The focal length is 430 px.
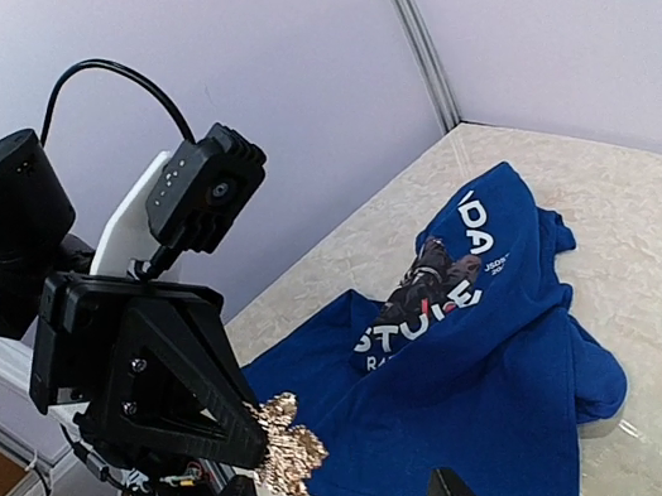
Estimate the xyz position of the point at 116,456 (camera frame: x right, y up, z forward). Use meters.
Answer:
(-0.214, -0.204, 0.356)

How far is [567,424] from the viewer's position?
29.5 centimetres

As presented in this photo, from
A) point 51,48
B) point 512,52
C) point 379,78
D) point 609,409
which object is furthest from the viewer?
point 379,78

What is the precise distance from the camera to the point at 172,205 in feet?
0.526

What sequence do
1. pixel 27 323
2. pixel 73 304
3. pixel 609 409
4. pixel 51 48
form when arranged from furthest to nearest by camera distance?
pixel 51 48
pixel 609 409
pixel 27 323
pixel 73 304

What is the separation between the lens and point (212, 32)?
0.568 meters

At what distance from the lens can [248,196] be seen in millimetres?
182

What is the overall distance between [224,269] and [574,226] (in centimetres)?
52.2

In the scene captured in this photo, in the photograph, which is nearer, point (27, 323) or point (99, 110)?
point (27, 323)

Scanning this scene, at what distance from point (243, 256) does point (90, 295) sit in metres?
0.551

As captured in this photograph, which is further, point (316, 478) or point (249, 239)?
point (249, 239)

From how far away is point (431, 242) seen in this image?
0.462 metres

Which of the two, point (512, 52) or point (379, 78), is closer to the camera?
point (512, 52)

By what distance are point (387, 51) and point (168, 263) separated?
697mm

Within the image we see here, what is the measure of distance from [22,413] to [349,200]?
0.676 m

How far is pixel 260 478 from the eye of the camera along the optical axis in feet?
0.452

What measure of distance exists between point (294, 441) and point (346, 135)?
66.8 cm

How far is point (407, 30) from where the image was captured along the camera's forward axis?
2.481ft

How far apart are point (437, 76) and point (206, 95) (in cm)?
46.0

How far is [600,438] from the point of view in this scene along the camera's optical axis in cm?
29.0

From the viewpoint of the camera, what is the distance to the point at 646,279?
1.243 feet

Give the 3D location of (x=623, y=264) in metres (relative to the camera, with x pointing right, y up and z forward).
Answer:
(0.329, -0.015, 0.408)

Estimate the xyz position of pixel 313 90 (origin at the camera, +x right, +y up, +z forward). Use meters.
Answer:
(-0.028, 0.263, 0.686)
